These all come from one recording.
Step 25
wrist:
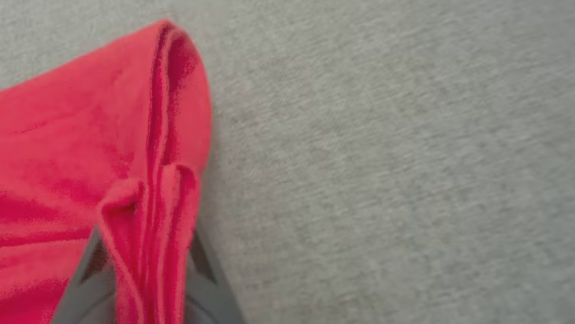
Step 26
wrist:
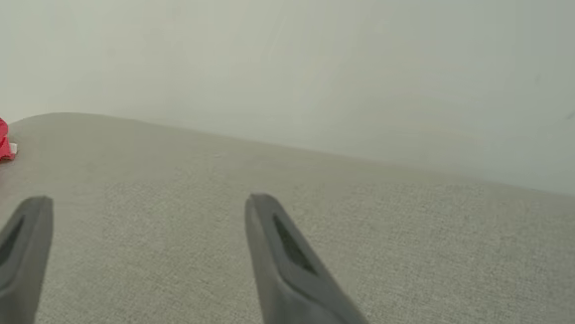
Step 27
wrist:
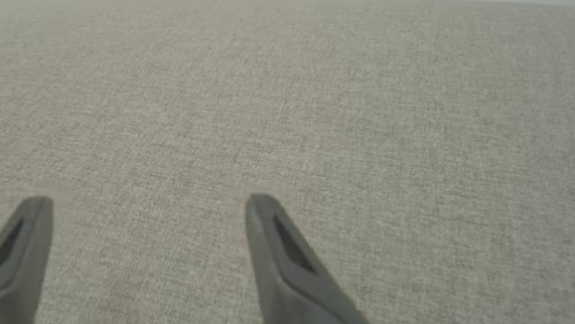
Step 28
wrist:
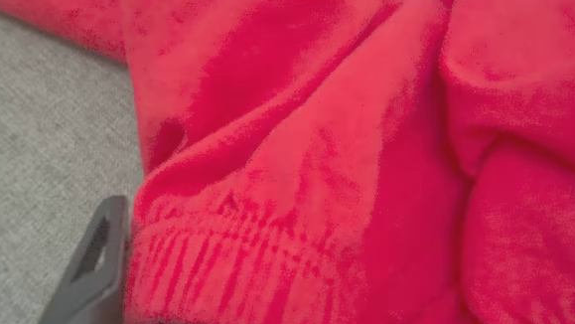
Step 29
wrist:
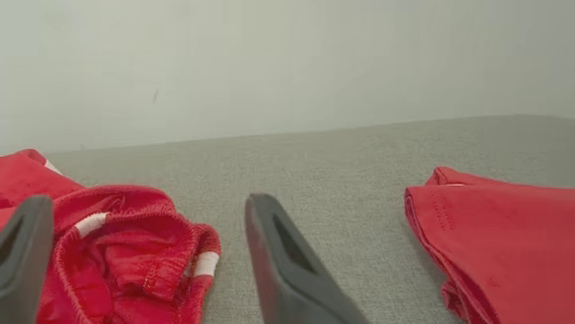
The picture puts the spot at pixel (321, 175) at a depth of 41.6 cm.
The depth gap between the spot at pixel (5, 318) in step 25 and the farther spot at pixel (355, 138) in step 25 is 3.3 cm.
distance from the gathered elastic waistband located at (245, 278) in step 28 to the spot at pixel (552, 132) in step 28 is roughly 5.7 cm
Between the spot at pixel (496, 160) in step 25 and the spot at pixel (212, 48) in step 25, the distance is 7.8 cm.
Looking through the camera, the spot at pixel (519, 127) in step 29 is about 51.5 cm away.
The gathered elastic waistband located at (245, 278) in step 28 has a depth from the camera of 7.1 cm.
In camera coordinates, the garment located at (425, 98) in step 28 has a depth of 10.2 cm.
